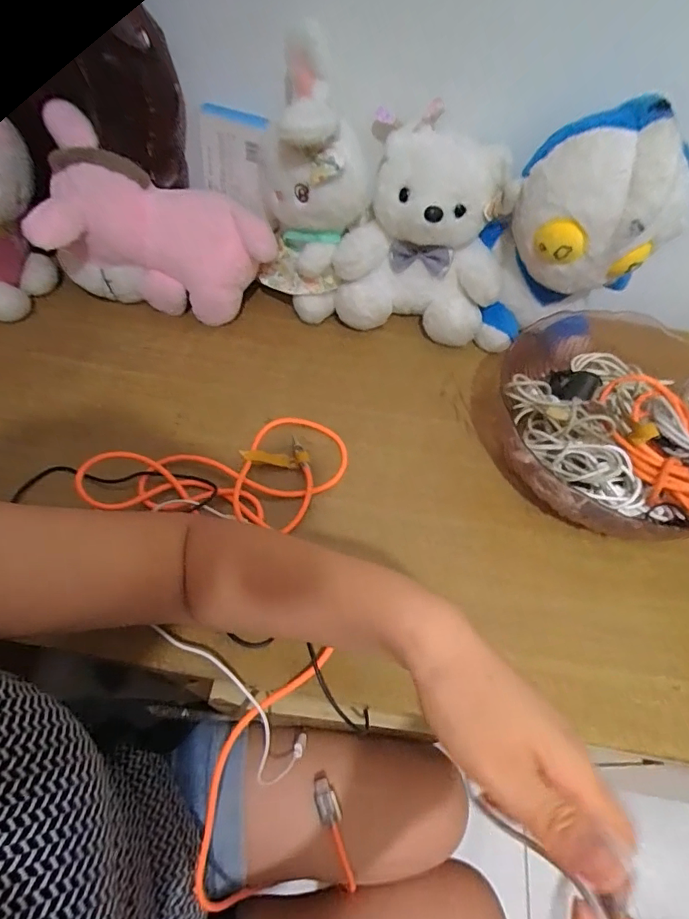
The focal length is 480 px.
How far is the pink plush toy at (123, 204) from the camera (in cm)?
54.9
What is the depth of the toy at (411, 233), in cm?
52.8
